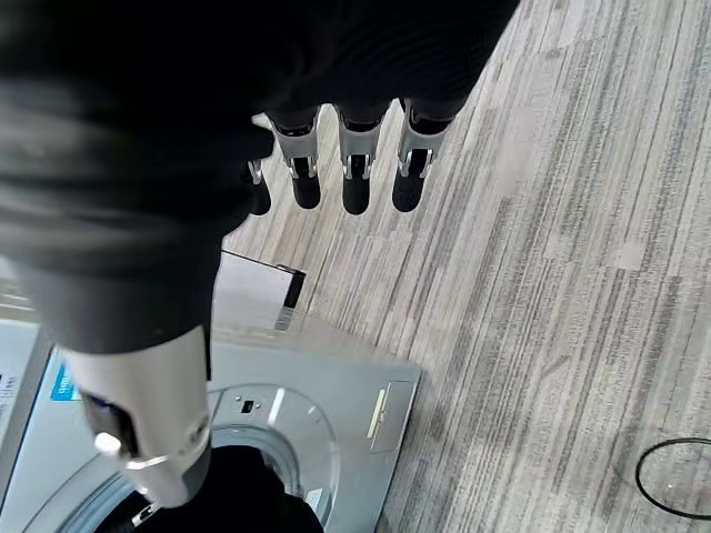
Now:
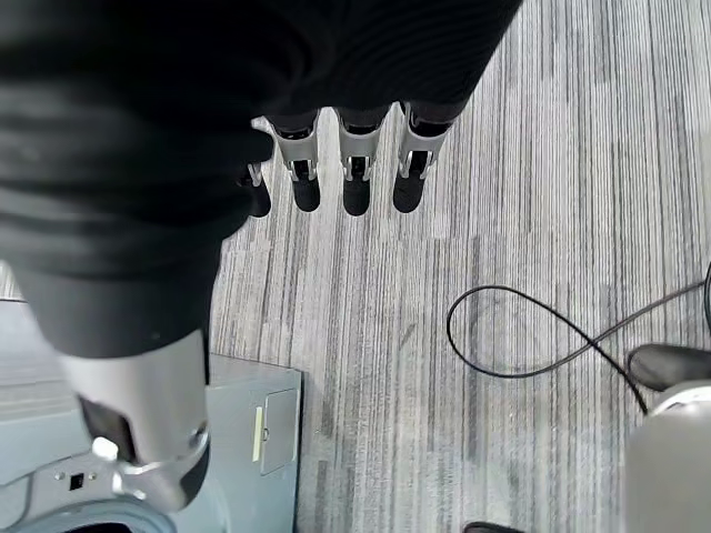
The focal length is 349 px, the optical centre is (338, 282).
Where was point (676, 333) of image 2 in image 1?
out of view
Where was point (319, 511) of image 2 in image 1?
[410, 506]
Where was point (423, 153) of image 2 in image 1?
on the gripper
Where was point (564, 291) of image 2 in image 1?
out of view
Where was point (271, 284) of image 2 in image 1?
[404, 276]
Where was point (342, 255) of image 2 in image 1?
[492, 264]
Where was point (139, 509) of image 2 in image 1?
[275, 442]
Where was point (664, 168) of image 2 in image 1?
out of view
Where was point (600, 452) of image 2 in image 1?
out of view
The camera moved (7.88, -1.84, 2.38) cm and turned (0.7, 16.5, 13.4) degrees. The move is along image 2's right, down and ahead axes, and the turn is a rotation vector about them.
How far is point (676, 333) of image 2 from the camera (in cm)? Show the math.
In image 1: out of view, so can't triangulate
Estimated depth ≈ 46.9 cm
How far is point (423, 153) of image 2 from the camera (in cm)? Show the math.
In image 1: it moves with the camera, so can't triangulate
Estimated depth ≈ 14.9 cm
